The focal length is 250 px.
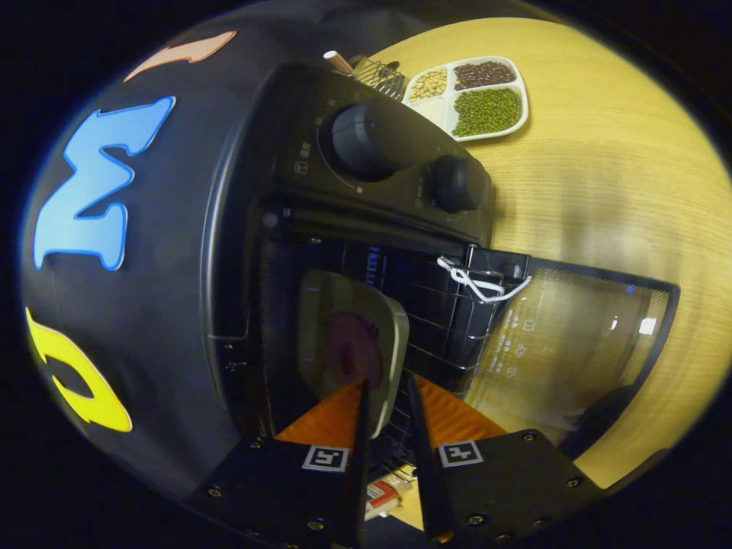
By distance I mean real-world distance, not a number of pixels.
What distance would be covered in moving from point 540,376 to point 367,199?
19.6 centimetres

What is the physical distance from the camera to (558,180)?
0.134 meters

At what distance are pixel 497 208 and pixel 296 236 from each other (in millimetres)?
175

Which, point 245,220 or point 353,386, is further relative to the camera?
point 353,386

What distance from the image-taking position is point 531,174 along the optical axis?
6.00 inches

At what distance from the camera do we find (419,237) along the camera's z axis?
0.416ft

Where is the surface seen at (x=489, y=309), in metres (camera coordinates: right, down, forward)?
(0.073, 0.023, 0.131)

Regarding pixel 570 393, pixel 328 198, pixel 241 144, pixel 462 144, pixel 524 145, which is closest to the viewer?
pixel 241 144

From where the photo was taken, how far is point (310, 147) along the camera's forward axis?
0.243 ft

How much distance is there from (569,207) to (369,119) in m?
0.164

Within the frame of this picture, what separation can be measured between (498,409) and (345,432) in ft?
0.559

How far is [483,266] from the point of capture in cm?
15.3

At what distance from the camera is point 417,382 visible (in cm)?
12.8

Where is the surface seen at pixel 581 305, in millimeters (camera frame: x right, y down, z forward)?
(156, 25, 125)

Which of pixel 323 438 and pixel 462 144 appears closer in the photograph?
pixel 323 438

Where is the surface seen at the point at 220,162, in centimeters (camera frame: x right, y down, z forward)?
(-4.8, -4.2, 6.1)

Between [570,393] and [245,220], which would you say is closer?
[245,220]

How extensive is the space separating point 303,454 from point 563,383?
193 millimetres

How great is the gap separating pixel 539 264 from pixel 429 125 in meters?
0.116

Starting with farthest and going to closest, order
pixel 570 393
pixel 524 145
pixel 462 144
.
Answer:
1. pixel 462 144
2. pixel 524 145
3. pixel 570 393

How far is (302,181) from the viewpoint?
3.00 inches

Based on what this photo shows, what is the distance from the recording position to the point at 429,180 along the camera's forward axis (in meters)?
0.116

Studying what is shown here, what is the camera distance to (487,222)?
169 millimetres
